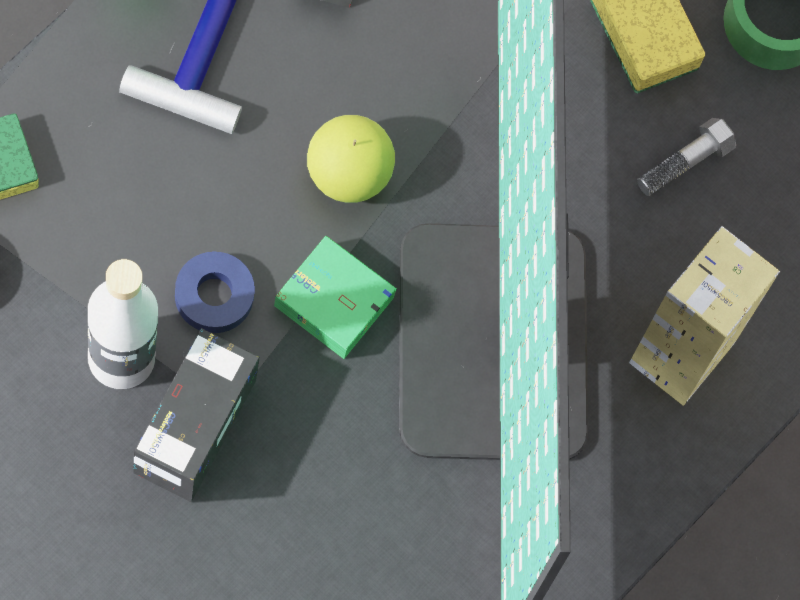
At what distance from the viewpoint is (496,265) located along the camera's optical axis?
2988 mm

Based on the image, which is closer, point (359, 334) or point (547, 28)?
point (547, 28)

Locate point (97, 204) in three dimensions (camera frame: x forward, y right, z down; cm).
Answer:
(298.2, -27.5, -8.7)

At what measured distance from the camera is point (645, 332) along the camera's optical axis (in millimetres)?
2892

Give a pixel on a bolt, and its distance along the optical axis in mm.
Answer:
(690,155), 3021 mm

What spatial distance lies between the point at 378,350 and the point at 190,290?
178mm

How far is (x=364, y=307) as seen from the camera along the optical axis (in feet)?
9.656

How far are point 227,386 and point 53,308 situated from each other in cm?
19.5

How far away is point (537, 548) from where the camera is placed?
257.7 cm

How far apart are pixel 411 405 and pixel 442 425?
0.033m

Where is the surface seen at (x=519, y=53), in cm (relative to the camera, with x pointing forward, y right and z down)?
(280.0, 10.2, -21.0)

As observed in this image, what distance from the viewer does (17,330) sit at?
9.643ft

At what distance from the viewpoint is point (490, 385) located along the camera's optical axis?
2952 millimetres

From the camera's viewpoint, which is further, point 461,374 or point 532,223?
point 461,374

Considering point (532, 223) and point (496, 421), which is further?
point (496, 421)

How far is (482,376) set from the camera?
116.31 inches

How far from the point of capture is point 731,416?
9.758ft

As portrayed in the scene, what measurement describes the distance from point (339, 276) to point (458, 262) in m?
0.114
